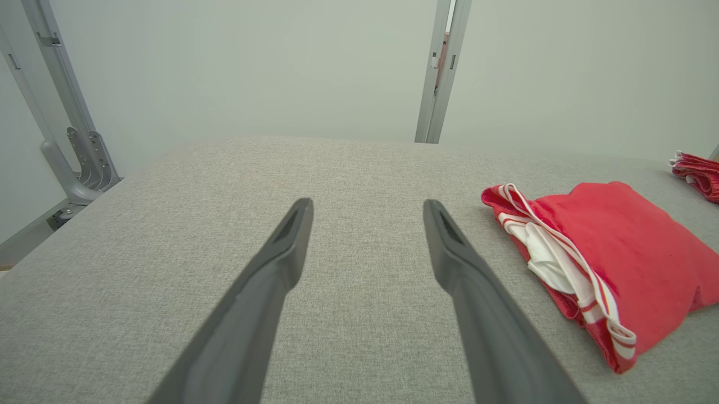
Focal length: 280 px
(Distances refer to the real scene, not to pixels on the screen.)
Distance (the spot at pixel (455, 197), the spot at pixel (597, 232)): 143 millimetres
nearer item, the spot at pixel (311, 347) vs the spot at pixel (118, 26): the spot at pixel (311, 347)
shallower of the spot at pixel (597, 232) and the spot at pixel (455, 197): the spot at pixel (597, 232)
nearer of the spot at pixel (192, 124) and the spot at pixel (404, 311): the spot at pixel (404, 311)
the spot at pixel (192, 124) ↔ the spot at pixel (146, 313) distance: 755 millimetres
